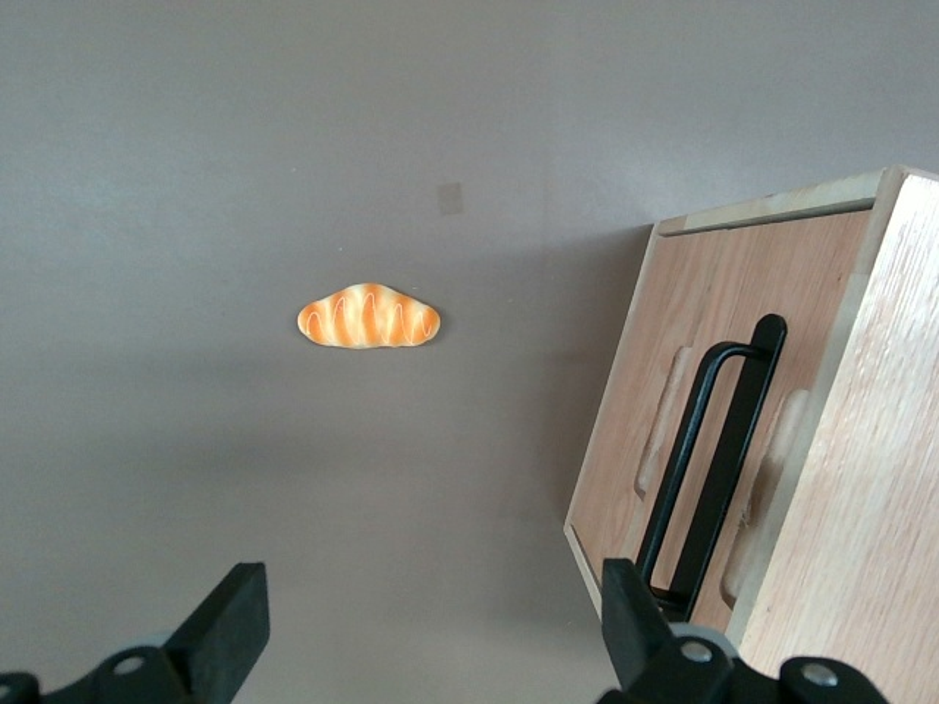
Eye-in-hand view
From the fingertips, how would one move along the gripper's axes to arrive at the toy bread? A rough figure will do. 9cm left, 3cm up and 39cm forward
Is the handle located at (677, 600) beyond where the jaws end up after a 11cm advance along their pointing direction? Yes or no? yes
End effector frame, image vertical: up or down toward the handle located at (677, 600)? down
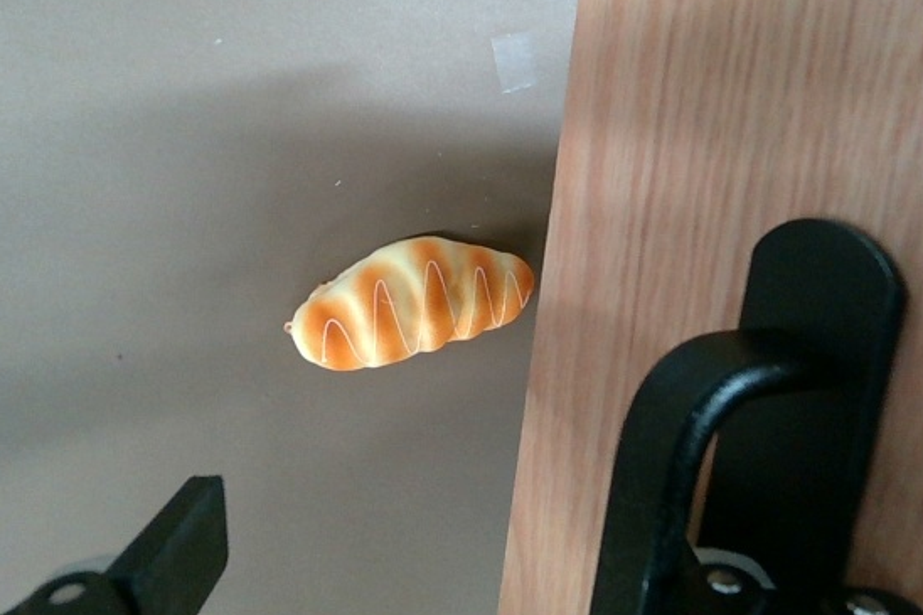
Is the toy bread beyond where the jaws end up after a 7cm advance along their pointing direction? Yes or no? yes
